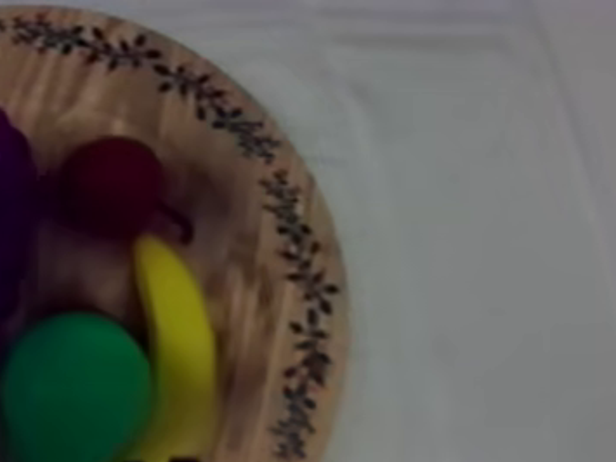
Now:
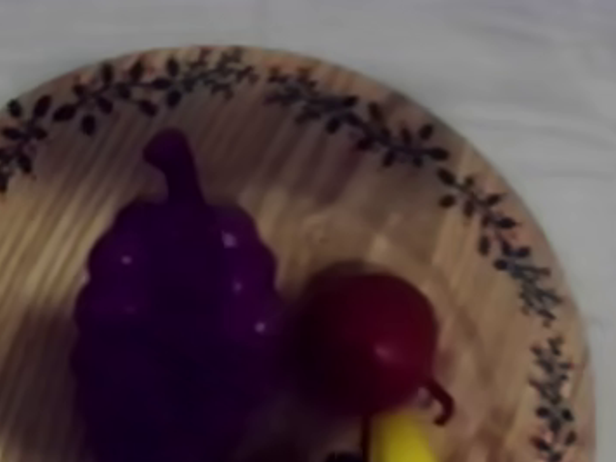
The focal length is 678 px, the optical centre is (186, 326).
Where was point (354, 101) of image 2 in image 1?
[81, 29]
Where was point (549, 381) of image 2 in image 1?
[282, 205]
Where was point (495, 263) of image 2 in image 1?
[213, 124]
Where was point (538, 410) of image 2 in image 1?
[279, 229]
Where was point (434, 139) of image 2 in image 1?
[147, 44]
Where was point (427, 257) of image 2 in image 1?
[156, 131]
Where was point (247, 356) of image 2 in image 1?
[13, 202]
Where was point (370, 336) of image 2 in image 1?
[105, 176]
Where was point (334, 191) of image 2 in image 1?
[74, 96]
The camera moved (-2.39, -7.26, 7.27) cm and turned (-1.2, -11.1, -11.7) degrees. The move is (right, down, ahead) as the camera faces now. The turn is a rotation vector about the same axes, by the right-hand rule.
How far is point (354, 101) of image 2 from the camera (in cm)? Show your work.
In image 1: (81, 29)
Lens distortion: too large to triangulate
Depth by eye ≈ 24.2 cm
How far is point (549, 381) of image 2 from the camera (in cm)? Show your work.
In image 1: (282, 205)
Lens distortion: too large to triangulate
Depth by eye ≈ 24.6 cm
